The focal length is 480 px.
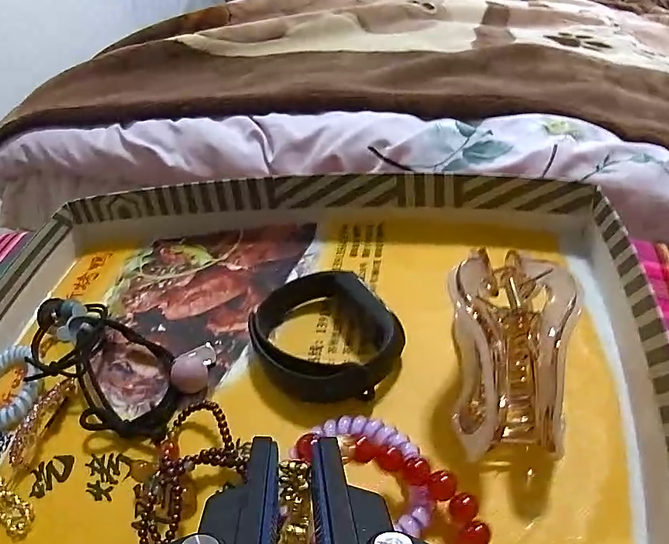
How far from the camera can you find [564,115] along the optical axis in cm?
48.0

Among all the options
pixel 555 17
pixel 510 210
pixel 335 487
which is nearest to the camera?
pixel 335 487

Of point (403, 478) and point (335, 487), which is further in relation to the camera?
point (403, 478)

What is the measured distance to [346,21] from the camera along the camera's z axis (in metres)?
0.828

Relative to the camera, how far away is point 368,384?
17.1 centimetres

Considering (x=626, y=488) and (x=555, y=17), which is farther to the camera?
(x=555, y=17)

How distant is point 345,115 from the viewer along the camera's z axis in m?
0.519

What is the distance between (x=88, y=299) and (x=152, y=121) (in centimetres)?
41.6

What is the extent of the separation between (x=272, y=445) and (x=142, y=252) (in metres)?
0.207

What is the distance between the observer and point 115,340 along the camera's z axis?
218 millimetres

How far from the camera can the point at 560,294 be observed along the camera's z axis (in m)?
0.144

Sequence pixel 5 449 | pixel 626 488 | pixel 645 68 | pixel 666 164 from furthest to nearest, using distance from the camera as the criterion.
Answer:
pixel 645 68 → pixel 666 164 → pixel 5 449 → pixel 626 488

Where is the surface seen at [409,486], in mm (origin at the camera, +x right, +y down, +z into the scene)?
(25, 67, 140)

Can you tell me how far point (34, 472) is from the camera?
162mm

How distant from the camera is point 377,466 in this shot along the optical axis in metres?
0.152

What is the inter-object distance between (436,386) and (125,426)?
123mm

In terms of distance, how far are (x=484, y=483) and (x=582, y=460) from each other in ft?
0.128

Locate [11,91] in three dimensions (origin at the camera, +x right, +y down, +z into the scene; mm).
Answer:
(-1009, -625, 1201)

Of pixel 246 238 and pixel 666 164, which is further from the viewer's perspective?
pixel 666 164

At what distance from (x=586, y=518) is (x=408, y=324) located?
109 mm

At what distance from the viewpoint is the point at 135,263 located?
270 millimetres

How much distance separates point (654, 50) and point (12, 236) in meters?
1.147

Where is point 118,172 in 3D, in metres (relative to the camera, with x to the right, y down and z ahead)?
(-0.284, -0.140, 0.585)
